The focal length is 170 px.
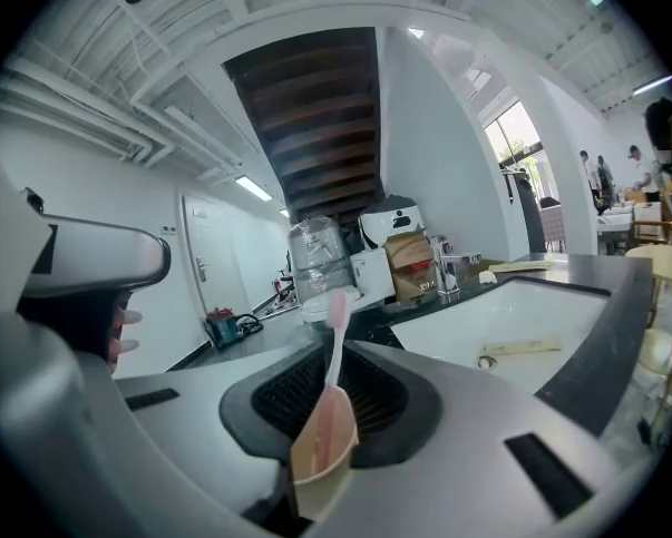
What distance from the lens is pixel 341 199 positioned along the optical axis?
249.8 centimetres

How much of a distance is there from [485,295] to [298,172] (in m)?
2.132

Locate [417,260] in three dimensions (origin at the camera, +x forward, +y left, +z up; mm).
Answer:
(1175, -598, 64)

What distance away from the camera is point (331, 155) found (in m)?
1.777

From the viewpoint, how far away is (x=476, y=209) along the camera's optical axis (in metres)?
0.864

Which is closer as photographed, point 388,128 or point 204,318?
point 388,128

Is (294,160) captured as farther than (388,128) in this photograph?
Yes

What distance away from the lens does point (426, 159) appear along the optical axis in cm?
114.4

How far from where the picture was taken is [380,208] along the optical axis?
144.0 centimetres

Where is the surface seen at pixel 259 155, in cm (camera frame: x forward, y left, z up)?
(220.1, 120.3, 179.7)

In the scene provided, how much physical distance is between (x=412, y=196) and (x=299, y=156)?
1396 mm

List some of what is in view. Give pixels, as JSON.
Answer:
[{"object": "pink toothbrush", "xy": [338, 310]}]

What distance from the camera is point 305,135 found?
1527 mm

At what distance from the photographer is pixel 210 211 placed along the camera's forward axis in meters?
2.284

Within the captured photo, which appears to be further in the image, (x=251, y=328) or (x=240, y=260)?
(x=240, y=260)

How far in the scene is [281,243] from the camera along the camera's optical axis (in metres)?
5.047

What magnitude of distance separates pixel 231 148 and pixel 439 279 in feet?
9.518

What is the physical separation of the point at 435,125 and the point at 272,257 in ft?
14.217
